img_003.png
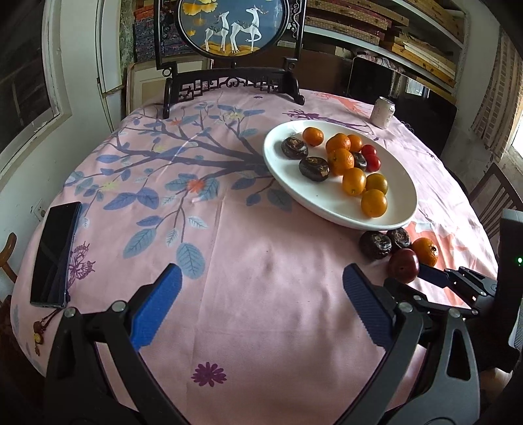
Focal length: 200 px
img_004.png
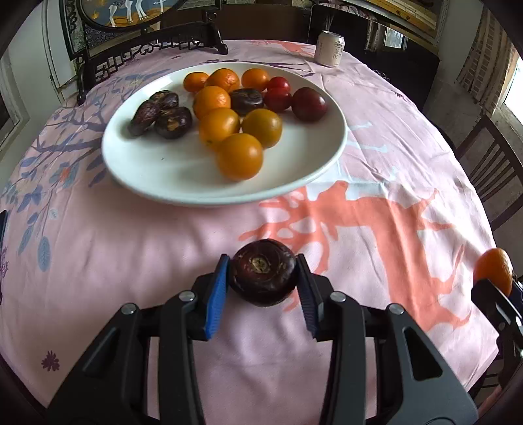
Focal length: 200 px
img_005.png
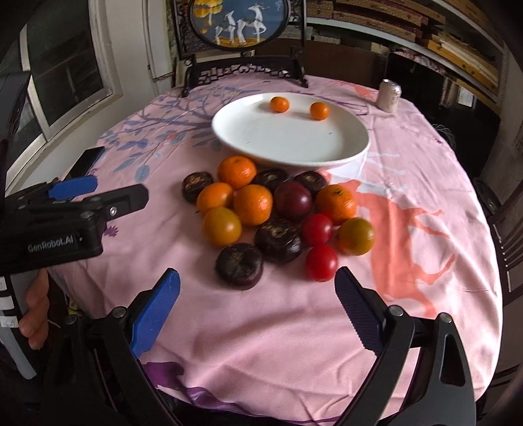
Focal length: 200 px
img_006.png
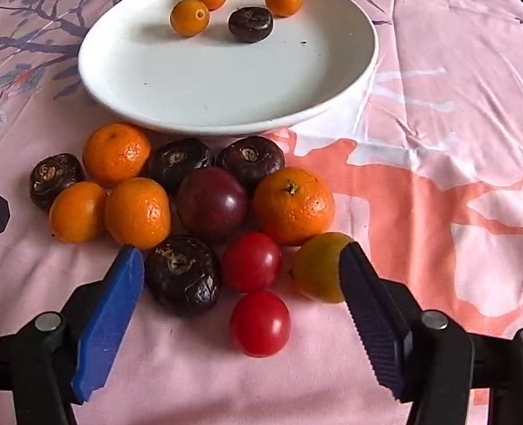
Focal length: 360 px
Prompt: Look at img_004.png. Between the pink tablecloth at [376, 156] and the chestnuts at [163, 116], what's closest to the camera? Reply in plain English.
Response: the chestnuts

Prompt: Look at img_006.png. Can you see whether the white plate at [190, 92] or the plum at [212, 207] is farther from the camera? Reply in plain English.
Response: I think the white plate.

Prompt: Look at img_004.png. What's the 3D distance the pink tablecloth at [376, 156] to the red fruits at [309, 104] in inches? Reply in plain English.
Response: I get 3.8 inches.

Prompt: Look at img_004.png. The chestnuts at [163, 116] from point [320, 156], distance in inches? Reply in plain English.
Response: About 6.1 inches, straight-line.

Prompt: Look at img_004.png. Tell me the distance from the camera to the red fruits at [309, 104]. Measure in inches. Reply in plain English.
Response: About 7.4 inches.

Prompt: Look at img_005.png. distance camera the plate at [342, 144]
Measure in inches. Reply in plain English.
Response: Roughly 11.4 inches from the viewpoint.

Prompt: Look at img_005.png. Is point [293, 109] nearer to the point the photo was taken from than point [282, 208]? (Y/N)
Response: N.

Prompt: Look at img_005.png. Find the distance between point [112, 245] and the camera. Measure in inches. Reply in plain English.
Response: 7.2 inches, roughly.

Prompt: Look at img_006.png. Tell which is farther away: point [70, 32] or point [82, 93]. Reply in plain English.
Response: Point [70, 32] is more distant.

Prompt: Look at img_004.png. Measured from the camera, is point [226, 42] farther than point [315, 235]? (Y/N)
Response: Y.

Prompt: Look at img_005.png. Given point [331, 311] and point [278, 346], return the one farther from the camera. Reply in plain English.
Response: My answer is point [331, 311].

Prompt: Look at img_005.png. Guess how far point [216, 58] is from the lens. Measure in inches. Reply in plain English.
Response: Roughly 42.8 inches from the viewpoint.

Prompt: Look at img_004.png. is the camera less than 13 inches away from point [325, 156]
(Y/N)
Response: Y.

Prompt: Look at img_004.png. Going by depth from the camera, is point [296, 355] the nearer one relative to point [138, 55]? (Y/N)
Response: Y.

